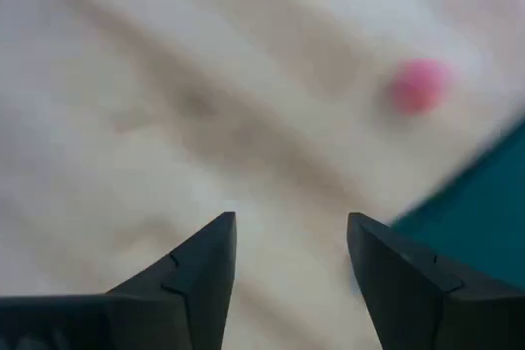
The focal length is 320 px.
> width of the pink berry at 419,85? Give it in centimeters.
3.5
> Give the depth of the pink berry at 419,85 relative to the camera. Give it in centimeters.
20.2
